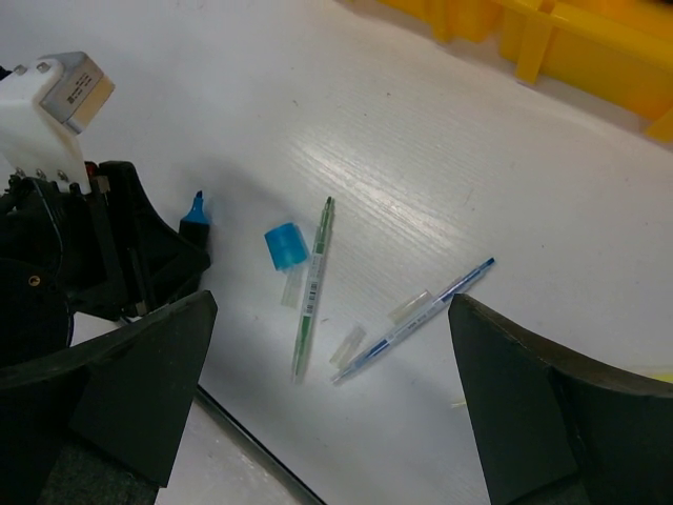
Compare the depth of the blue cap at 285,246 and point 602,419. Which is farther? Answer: the blue cap at 285,246
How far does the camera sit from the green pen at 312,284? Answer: 313 millimeters
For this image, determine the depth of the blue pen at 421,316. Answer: 291 millimeters
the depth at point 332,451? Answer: 303 millimeters
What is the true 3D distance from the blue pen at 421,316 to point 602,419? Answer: 231 millimeters
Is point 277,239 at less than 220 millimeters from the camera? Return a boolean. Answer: false
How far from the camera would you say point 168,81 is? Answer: 380 millimeters
